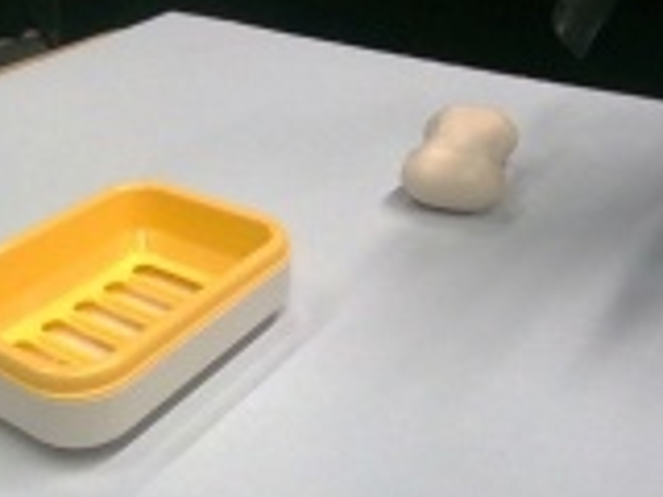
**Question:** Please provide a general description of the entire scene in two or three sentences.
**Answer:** A pale grey surface holds a yellow and white dish with a slotted base at the left and a smooth, beige, peanut-shaped object towards the upper right. The dish is empty and is partly cut off by the edge of the image. The background beyond the surface is dark.

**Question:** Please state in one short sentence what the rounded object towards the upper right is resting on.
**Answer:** The rounded object is resting on the pale grey surface.

**Question:** How far is the spot at pixel (470, 242) located from the yellow soap dish at (105, 300)?
**Answer:** About 6.9 inches

**Question:** What depth would a depth sensor at the camera report for the spot at pixel (470, 242)?
**Answer:** About 17.2 inches

**Question:** Give me the depth of the spot at pixel (10, 416).
**Answer:** About 11.6 inches

**Question:** At what distance from the camera does the yellow soap dish at (105, 300) appear?
**Answer:** About 14.3 inches

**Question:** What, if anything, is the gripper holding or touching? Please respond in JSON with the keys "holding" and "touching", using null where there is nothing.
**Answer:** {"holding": null, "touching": null}

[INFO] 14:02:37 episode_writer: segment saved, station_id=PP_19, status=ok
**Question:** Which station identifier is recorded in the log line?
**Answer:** PP_19

